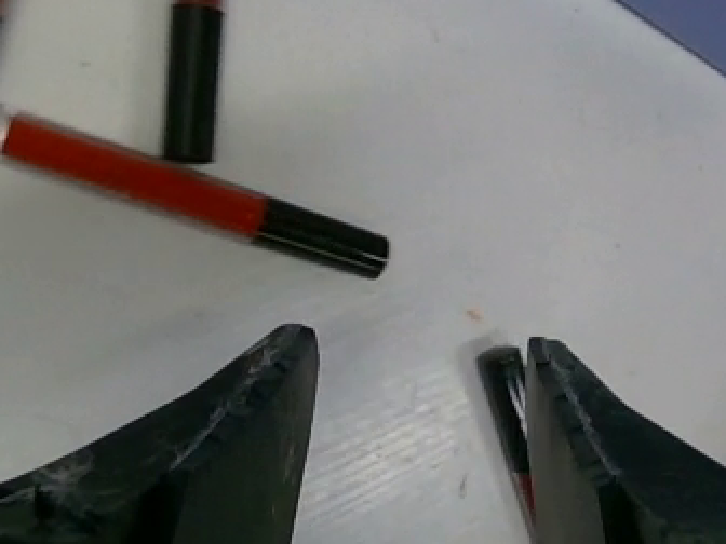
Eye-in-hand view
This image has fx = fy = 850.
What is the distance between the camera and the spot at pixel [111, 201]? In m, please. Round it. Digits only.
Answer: 0.22
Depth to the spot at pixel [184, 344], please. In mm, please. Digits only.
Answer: 224
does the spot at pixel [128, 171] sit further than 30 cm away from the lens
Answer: No
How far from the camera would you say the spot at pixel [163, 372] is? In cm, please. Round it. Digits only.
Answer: 22
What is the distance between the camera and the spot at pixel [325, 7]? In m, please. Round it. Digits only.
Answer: 0.24
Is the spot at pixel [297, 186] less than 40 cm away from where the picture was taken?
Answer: Yes
